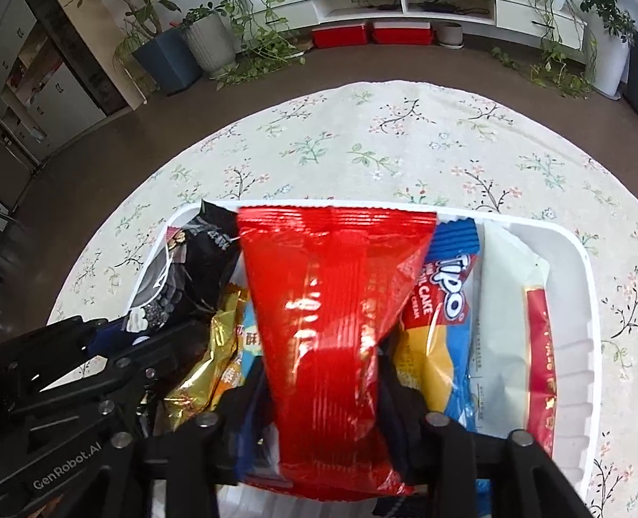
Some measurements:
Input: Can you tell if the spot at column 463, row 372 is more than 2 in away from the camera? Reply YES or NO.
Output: YES.
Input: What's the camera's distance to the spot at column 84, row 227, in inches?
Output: ~53.2 in.
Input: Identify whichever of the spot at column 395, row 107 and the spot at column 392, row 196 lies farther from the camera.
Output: The spot at column 395, row 107.
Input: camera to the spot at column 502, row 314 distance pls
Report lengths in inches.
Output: ~4.3 in.
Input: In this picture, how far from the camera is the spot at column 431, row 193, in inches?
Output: ~7.7 in.
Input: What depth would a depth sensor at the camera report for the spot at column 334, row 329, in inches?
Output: ~3.6 in.
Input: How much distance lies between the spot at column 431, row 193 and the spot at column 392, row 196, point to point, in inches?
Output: ~1.1 in.
